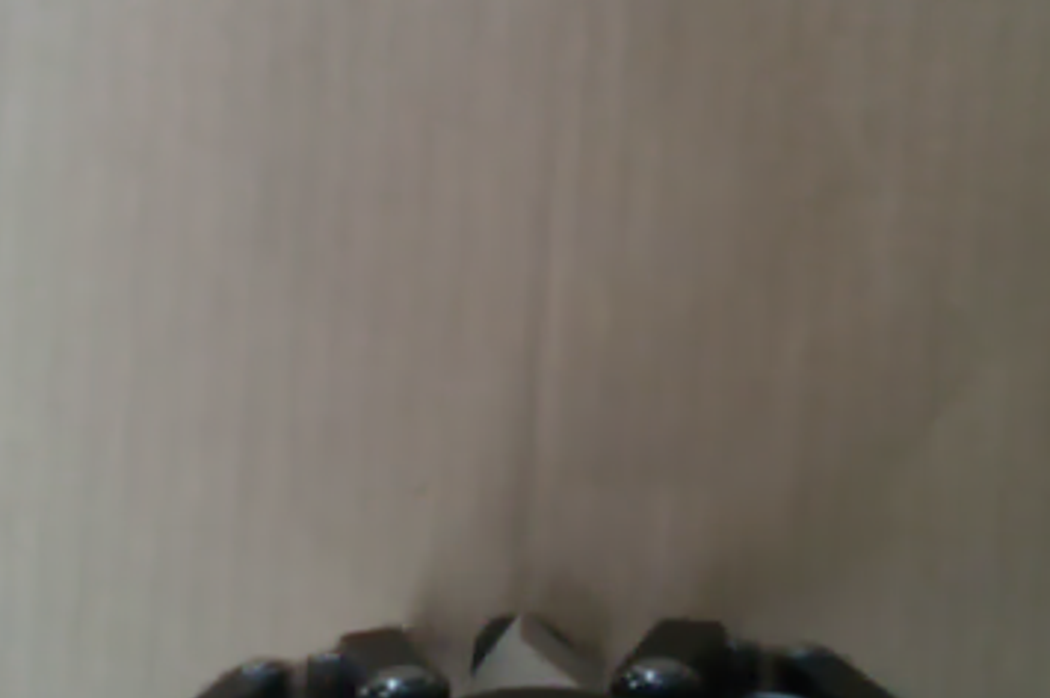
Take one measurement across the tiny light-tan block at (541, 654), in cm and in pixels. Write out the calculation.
True size ≈ 2.3 cm
Edges: (473, 657), (588, 652)
Size in the image = sqrt((588 - 473)^2 + (657 - 652)^2) = 115 px
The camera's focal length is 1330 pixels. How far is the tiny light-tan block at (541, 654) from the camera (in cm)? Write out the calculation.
Distance from the camera = focal length * true size / size in the image = 1330 * 2.3 / 115 = 26.6 cm
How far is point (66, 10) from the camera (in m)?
0.27
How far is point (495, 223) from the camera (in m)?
0.27
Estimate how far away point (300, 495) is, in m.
0.27
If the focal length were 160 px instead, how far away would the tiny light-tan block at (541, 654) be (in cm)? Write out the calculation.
Distance from the camera = focal length * true size / size in the image = 160 * 2.3 / 115 = 3.2 cm
